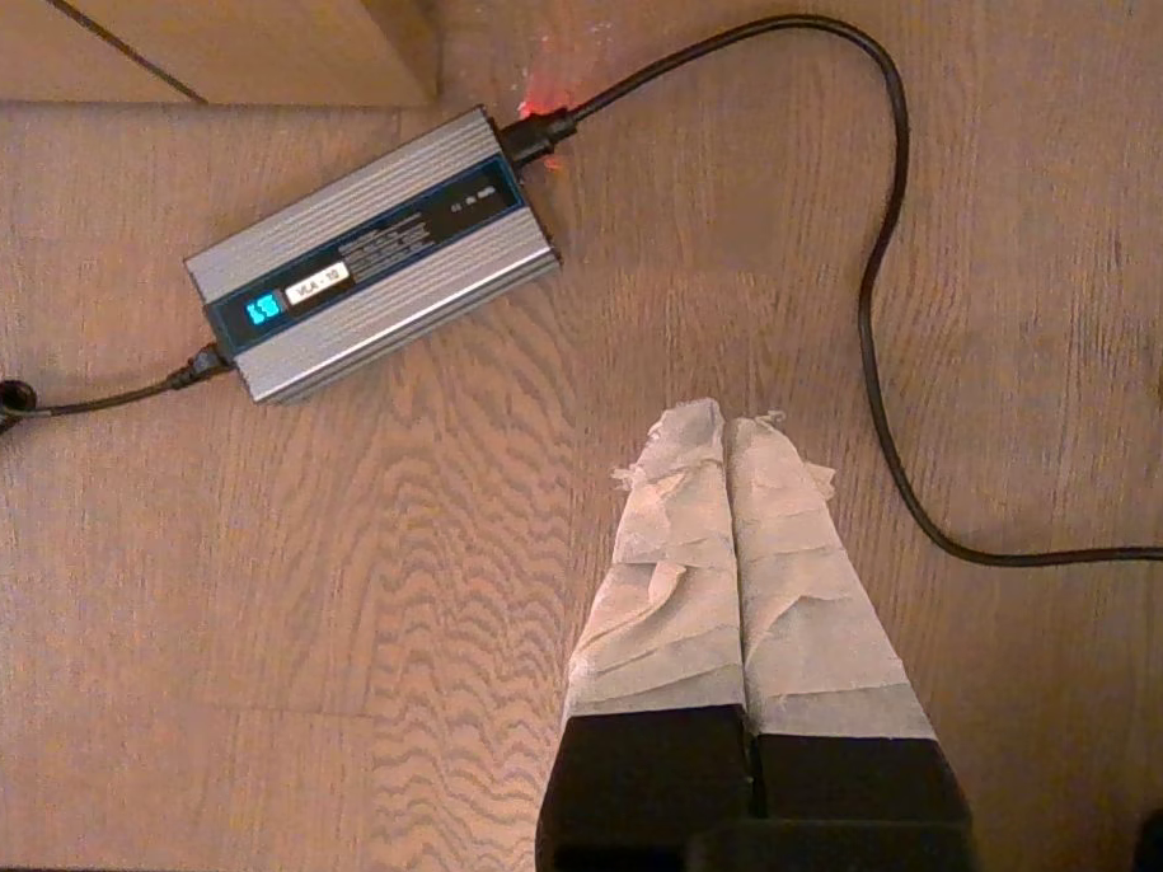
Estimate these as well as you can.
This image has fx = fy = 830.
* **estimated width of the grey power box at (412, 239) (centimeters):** 10.9
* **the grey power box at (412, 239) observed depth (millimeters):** 532
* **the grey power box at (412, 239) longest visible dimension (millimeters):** 218
